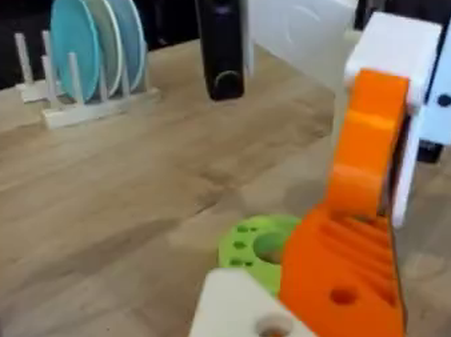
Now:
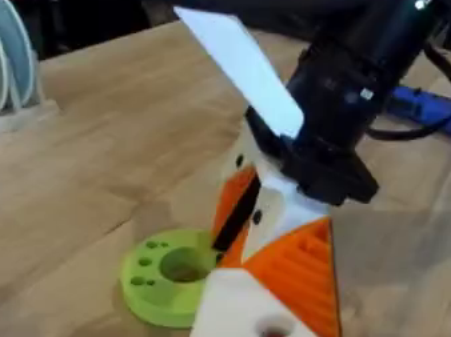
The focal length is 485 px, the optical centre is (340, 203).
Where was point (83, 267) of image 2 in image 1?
[173, 242]
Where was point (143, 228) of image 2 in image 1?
[227, 212]
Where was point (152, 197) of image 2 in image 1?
[237, 185]
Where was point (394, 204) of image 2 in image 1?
out of view
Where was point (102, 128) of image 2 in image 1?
[196, 117]
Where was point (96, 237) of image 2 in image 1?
[186, 216]
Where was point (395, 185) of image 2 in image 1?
out of view
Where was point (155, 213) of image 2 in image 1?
[239, 200]
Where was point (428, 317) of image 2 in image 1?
out of view
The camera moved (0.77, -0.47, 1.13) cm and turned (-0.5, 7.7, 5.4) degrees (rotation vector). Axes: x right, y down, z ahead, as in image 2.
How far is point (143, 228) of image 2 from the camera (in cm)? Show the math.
Same point in image 1: (227, 212)
Lens distortion: small
With the camera's turn undone = (227, 212) rotated by (0.5, -7.7, -5.4) degrees = (157, 222)
Shift in x = 157 − 143 = 14 px
Pixels from centre = 157 − 340 = -183 px
Depth = (focal length × move right − pixels from centre × move ahead) ÷ shift = (485 × 0.77 − (-183) × 1.13) ÷ 14 = (373.45 − (-206.79)) ÷ 14 = 580.24 ÷ 14 = 41.4 cm
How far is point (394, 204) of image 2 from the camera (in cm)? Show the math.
Same point in image 1: out of view, so can't triangulate
Estimated depth ≈ 50.1 cm
